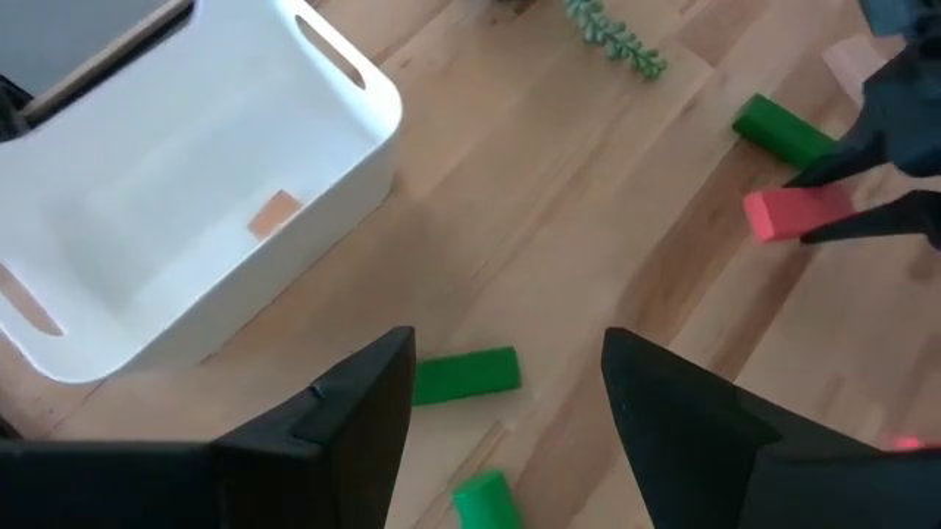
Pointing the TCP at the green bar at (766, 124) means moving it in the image up.
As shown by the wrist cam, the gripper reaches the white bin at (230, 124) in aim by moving up.
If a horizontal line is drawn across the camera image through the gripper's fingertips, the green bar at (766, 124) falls above it.
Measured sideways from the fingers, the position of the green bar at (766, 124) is 19.1 centimeters to the right.
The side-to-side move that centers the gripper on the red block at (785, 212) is 17.8 centimeters to the right.
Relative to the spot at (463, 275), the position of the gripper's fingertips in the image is lower.
